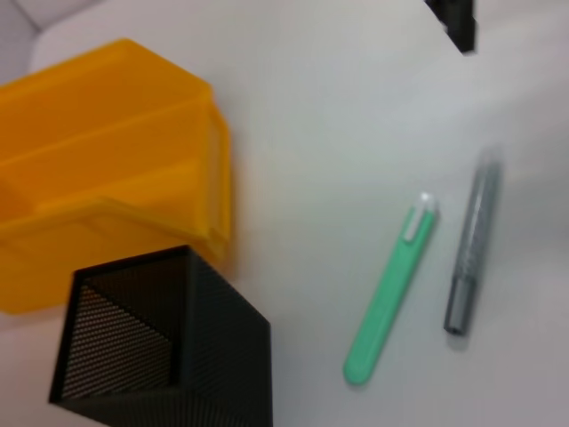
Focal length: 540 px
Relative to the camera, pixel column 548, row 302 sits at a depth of 30.3 cm.
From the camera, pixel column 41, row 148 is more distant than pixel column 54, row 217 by 13.1 cm.
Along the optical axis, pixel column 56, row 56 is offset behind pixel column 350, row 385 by 32.7 cm.
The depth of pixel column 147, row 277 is 29.3 cm.
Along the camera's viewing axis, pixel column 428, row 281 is 33.3 cm out.
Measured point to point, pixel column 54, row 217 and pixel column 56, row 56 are 40.6 cm apart.
